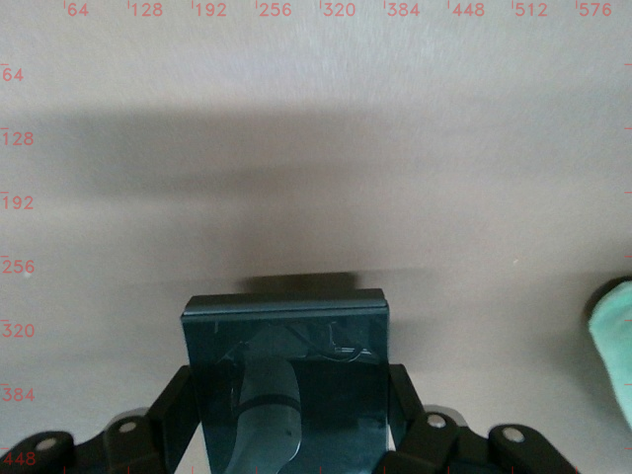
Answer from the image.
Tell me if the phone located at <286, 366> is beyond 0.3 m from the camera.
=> No
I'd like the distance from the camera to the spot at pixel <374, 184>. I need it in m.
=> The distance between the camera and the spot at pixel <374, 184> comes out to 0.149 m.
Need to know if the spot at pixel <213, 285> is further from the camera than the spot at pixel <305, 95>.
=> Yes
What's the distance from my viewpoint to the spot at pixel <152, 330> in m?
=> From the viewpoint of this photo, the spot at pixel <152, 330> is 0.168 m away.
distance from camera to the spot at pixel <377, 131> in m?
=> In camera coordinates, the spot at pixel <377, 131> has a depth of 0.142 m.
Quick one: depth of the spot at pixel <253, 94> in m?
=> The distance from the camera to the spot at pixel <253, 94> is 0.136 m.
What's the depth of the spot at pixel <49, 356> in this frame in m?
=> From where the picture was taken, the spot at pixel <49, 356> is about 0.170 m away.
